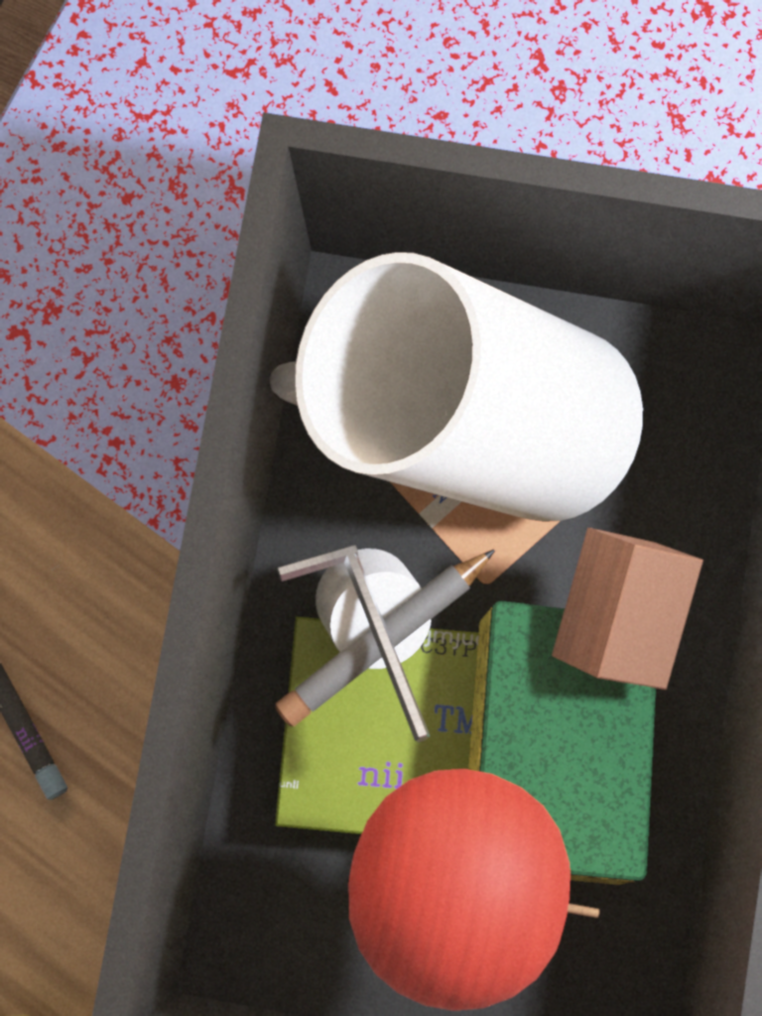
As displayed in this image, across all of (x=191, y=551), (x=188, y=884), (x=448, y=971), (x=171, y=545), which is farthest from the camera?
(x=171, y=545)

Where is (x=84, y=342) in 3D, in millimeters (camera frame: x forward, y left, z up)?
(705, 113, 63)

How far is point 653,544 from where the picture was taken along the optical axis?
60.8 centimetres

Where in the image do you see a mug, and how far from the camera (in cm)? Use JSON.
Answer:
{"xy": [413, 374], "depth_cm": 63.9}

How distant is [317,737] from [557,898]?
13.9 centimetres

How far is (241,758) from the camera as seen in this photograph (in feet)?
2.220

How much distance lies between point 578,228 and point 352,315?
8.5 cm

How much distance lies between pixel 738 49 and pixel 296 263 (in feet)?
0.653

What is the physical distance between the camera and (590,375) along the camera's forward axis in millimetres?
610

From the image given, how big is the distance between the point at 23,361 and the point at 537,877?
0.983ft

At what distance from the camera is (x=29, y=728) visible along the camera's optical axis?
67.6 centimetres

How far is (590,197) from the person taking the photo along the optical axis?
0.588m

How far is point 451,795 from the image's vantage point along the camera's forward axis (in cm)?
53.9

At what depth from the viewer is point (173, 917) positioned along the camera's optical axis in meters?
0.622

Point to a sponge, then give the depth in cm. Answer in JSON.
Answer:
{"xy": [566, 741], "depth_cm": 61.3}

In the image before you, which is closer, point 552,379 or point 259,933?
point 552,379

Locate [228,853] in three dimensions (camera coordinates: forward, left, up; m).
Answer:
(0.672, 0.056, -0.126)

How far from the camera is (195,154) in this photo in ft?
2.346

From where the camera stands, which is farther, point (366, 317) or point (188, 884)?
point (188, 884)
